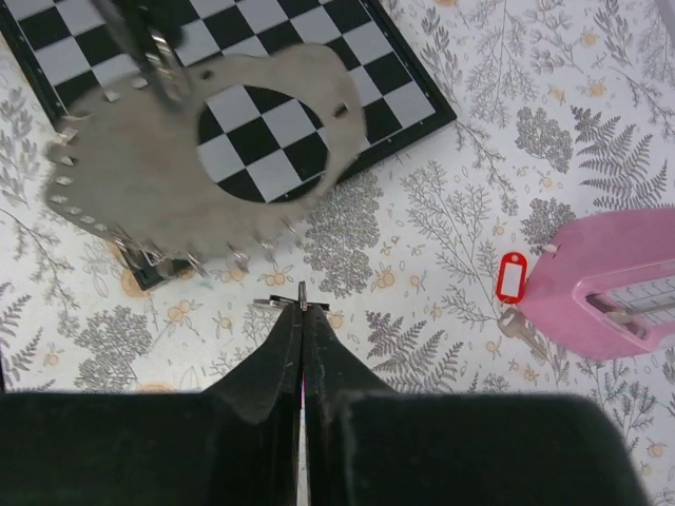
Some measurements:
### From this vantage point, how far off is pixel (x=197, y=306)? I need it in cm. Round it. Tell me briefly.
The z-distance from the camera to pixel (x=197, y=306) is 38 cm.

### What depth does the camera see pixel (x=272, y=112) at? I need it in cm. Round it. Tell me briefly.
Measured from the camera, pixel (x=272, y=112) is 40 cm away.

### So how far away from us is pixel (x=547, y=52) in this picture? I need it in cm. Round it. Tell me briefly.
In camera coordinates, pixel (x=547, y=52) has a depth of 49 cm.

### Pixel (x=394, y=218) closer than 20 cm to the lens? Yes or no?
no

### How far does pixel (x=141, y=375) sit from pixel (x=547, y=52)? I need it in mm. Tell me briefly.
The distance of pixel (x=547, y=52) from pixel (x=141, y=375) is about 501 mm.

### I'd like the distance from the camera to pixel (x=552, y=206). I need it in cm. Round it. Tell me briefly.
Seen from the camera, pixel (x=552, y=206) lies at a depth of 45 cm.

